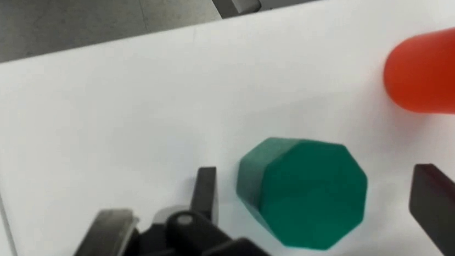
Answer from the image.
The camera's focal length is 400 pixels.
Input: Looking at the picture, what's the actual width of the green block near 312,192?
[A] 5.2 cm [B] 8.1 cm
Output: [A] 5.2 cm
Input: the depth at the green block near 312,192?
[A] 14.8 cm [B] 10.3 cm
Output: [A] 14.8 cm
